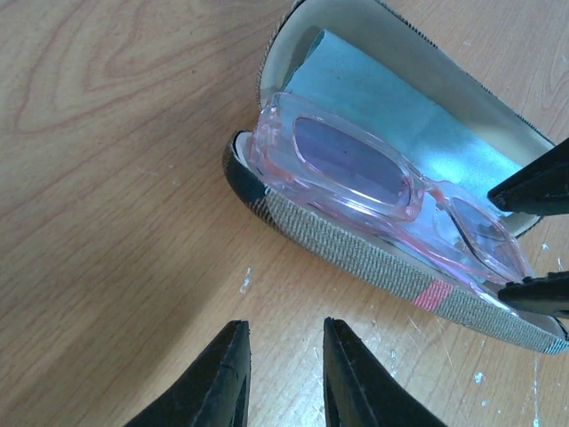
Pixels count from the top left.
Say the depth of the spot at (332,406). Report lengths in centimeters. Approx. 8.4 cm
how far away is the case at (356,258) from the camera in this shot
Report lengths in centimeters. Approx. 9.4 cm
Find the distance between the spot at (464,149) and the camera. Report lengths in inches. Approx. 6.4 in
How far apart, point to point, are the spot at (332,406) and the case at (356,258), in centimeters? Approx. 3.7 cm
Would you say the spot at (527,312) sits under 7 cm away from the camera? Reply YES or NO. NO
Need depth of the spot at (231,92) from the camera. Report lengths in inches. Approx. 5.6 in
